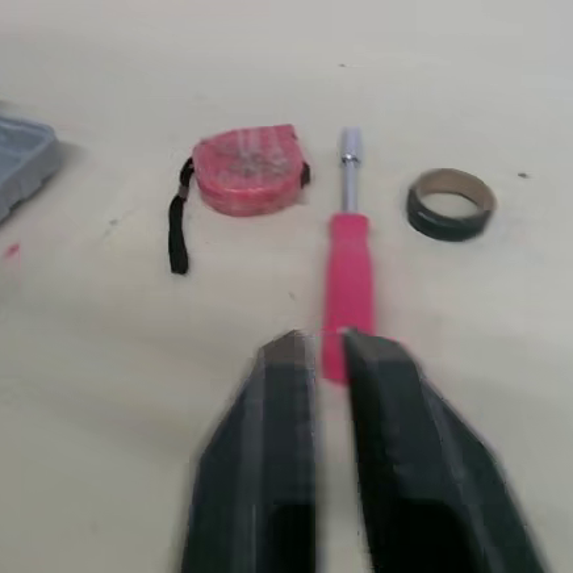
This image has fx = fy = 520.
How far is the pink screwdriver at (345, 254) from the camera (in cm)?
24.0
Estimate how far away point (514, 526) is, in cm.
6.1
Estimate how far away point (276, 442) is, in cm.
6.5
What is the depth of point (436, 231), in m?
0.252
